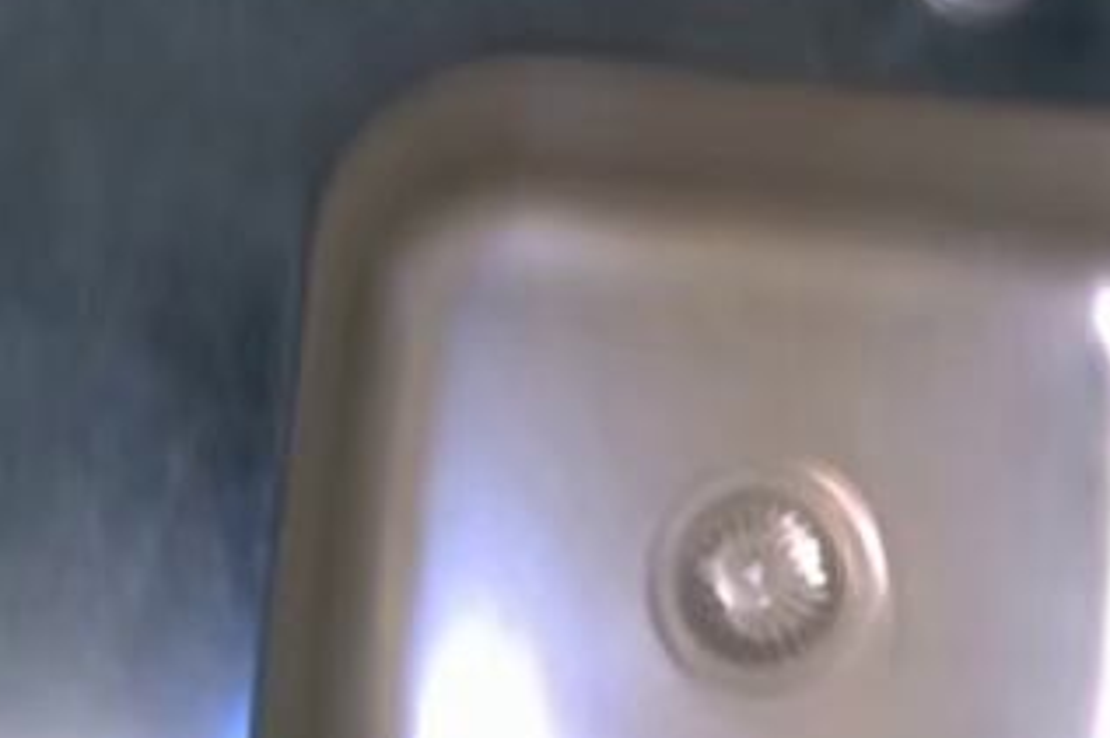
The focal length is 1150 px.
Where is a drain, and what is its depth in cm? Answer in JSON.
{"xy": [772, 554], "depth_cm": 38.3}
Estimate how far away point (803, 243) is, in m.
0.401
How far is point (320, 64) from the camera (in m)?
0.385
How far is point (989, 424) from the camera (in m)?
0.394
